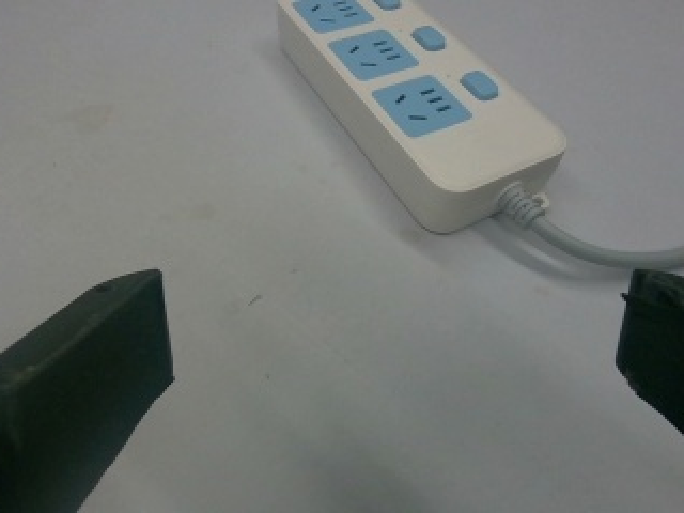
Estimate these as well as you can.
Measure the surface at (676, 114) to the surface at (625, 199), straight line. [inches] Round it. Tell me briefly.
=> Somewhere around 3 in.
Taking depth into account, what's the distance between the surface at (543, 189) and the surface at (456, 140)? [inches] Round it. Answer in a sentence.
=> I get 2 in.
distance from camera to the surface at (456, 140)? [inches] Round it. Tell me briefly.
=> Depth: 8 in.
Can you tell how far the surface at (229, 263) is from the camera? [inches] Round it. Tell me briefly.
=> Estimated at 7 in.
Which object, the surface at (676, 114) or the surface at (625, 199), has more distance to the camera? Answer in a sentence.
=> It would be the surface at (676, 114).
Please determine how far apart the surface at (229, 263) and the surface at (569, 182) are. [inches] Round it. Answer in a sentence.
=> It comes to 6 in.
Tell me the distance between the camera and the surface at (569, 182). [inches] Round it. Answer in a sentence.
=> The camera is 9 in from the surface at (569, 182).
